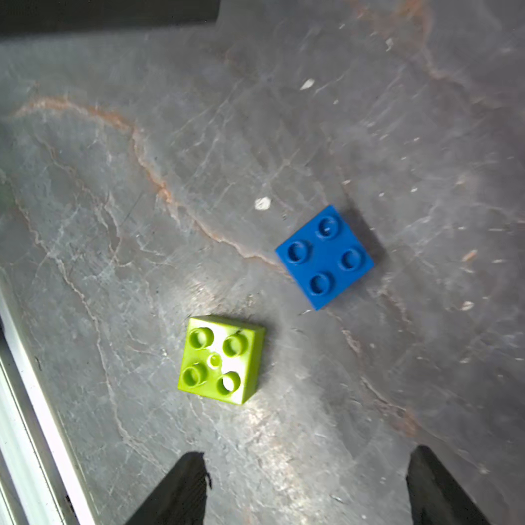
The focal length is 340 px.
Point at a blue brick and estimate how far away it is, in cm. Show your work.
Location: (325, 257)
Edge pixels: (300, 227), (347, 287)
Apparent span = √((347 - 300)² + (287 - 227)²) = 76 px
True span ≈ 3.1 cm
Distance from the camera = focal length · true span / apparent span = 340 · 3.1 / 76 = 13.9 cm
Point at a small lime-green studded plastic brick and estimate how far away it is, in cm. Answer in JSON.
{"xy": [222, 342], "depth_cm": 14.7}
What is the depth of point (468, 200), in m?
0.15
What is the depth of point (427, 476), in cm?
7.9
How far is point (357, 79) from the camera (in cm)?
16.3
